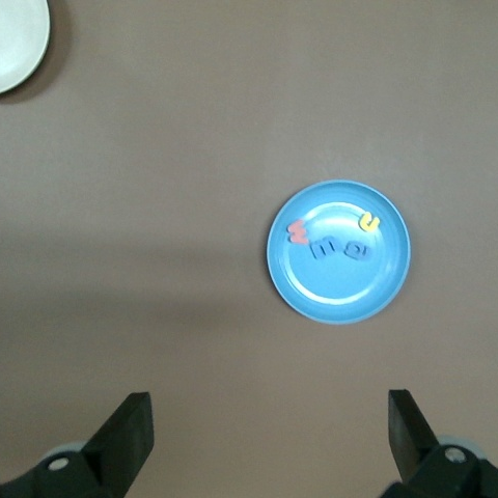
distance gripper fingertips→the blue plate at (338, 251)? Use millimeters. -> 413mm.
